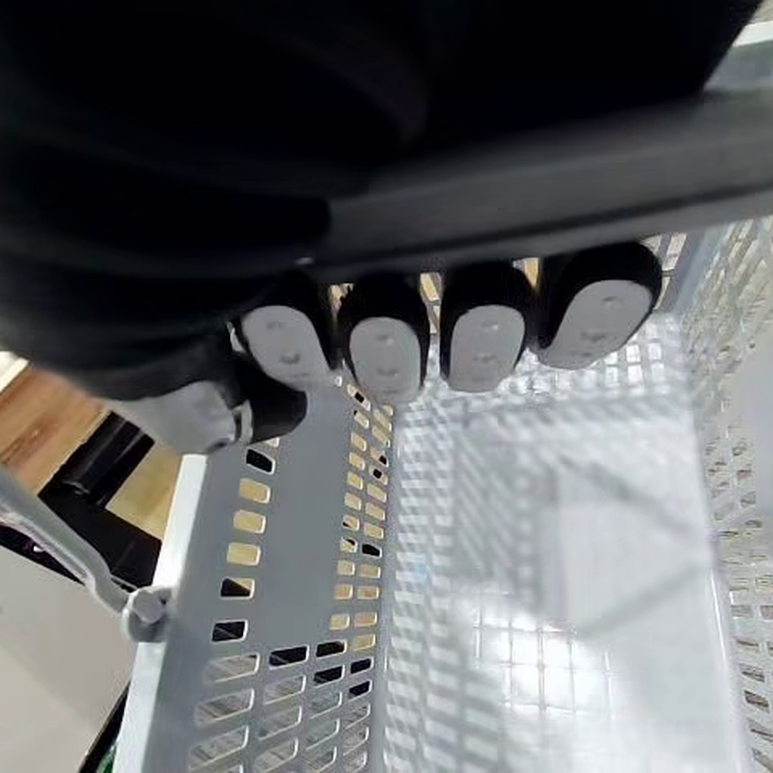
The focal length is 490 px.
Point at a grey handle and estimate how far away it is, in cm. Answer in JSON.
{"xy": [715, 153], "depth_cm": 5.3}
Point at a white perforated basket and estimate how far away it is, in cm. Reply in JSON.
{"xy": [284, 644], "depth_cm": 22.7}
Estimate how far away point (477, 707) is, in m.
0.299
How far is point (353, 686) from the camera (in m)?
0.302
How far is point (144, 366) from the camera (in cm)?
7.1
